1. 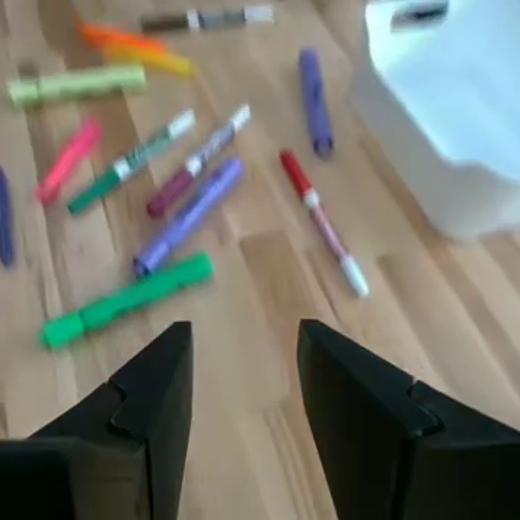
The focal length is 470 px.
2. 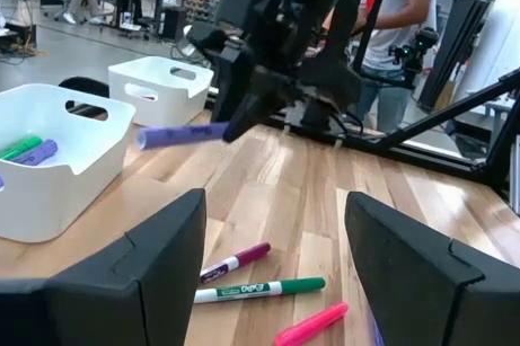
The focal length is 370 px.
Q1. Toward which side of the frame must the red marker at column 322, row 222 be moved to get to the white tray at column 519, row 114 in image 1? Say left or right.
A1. Right.

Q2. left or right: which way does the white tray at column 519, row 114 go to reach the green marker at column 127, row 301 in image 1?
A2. Left.

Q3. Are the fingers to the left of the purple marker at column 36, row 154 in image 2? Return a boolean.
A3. False

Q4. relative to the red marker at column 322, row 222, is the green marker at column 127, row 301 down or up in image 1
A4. Down.

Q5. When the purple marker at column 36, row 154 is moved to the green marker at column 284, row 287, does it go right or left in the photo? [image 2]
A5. Right.

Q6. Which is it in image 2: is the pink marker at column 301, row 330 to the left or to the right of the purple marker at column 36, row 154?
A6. Right.

